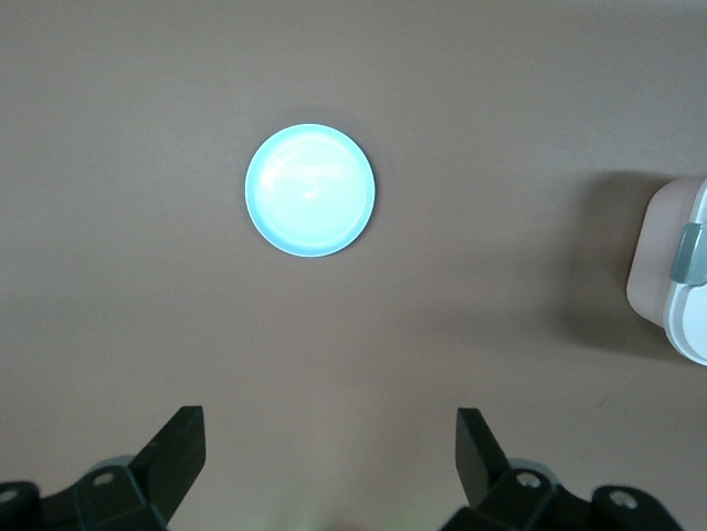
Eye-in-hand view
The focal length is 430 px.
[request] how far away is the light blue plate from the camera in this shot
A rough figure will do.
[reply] 24 inches.
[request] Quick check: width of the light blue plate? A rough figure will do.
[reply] 7 inches.
